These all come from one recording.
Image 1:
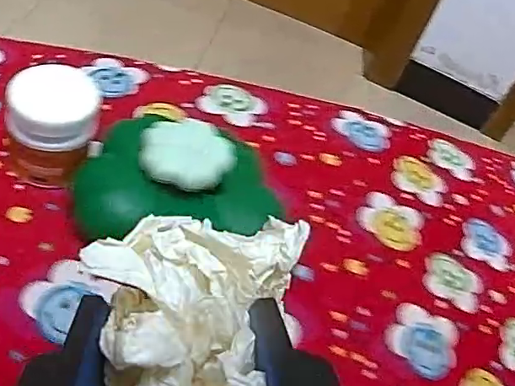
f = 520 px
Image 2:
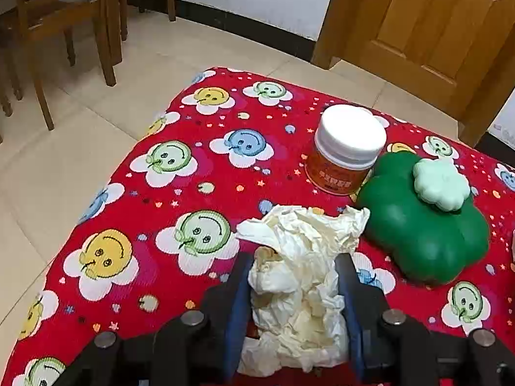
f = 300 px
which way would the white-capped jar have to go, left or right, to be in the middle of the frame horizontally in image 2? left
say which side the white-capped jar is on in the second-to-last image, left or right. left
